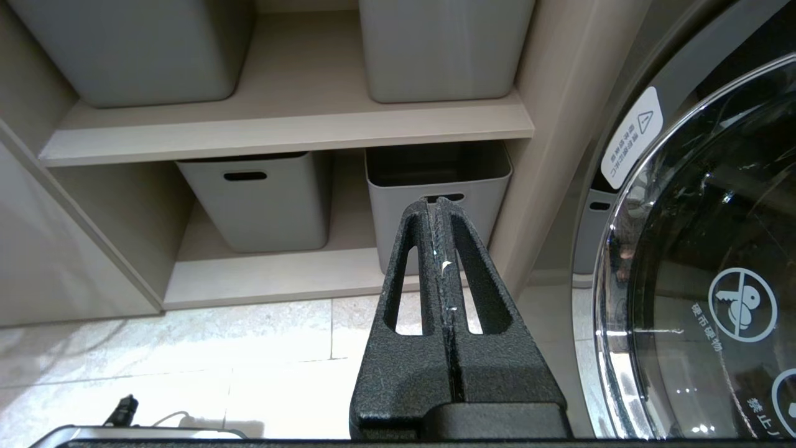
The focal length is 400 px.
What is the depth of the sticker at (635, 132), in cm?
35.2
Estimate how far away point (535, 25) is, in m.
0.535
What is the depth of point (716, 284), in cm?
34.8
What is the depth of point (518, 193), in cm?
65.8
